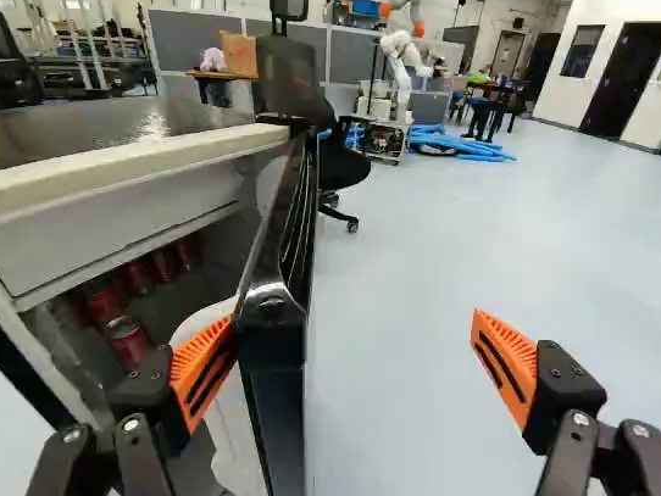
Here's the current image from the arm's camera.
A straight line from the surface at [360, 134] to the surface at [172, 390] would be 3.5 m long.
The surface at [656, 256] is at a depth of 1.8 m.
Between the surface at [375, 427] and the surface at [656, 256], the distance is 2.4 m.
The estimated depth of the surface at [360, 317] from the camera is 1.2 m.
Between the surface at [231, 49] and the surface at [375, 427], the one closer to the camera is the surface at [375, 427].
